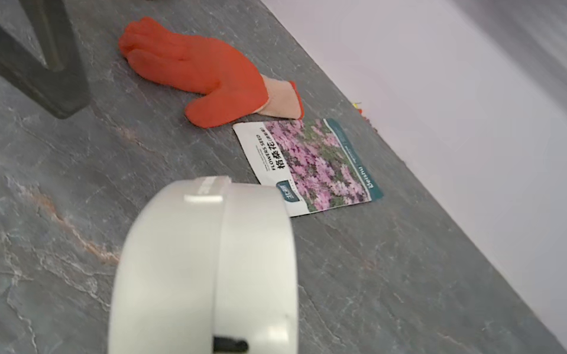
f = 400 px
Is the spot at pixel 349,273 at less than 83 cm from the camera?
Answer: yes
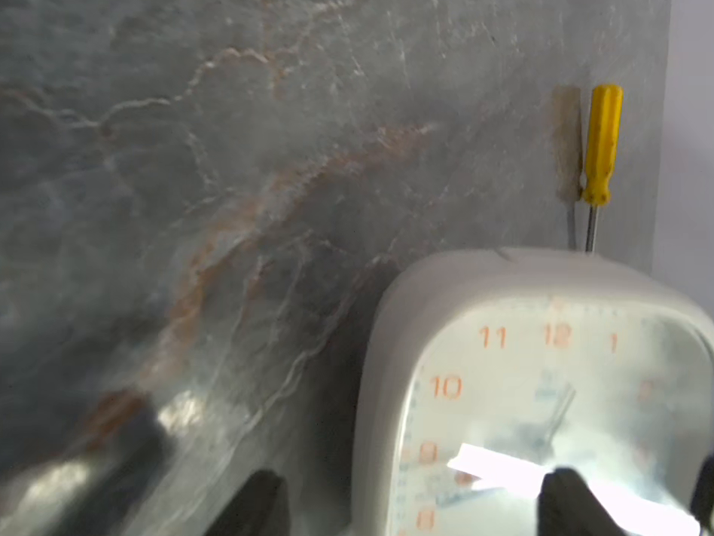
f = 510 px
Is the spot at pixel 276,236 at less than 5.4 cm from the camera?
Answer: no
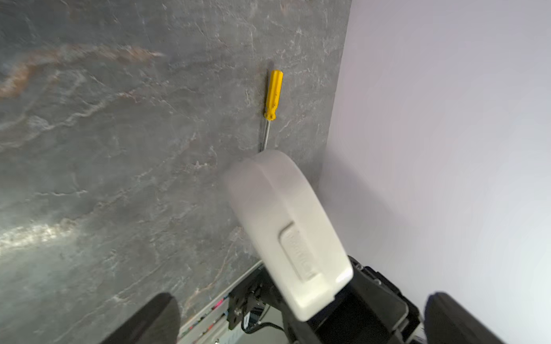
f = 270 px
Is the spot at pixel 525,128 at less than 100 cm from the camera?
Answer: yes
